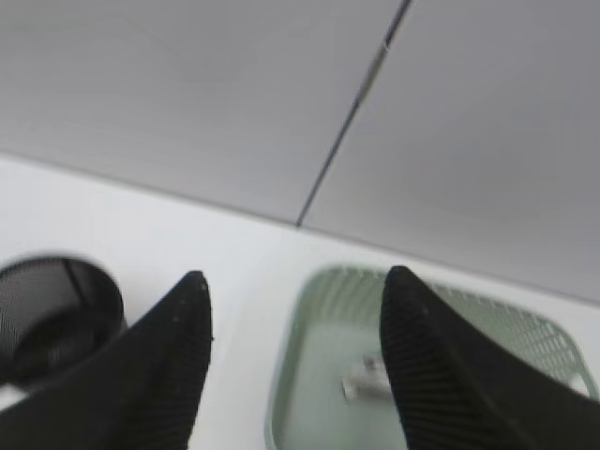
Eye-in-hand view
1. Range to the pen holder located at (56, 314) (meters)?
That's 0.305 m.
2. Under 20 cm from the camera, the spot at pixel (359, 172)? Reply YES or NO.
NO
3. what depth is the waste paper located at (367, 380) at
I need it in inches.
Maybe 13.3 in.
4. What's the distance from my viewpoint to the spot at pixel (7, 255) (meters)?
Approximately 0.334 m.
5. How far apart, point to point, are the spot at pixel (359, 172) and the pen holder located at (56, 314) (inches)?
Looks like 9.5 in.
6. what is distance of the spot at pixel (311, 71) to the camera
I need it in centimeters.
Approximately 28.6 cm.
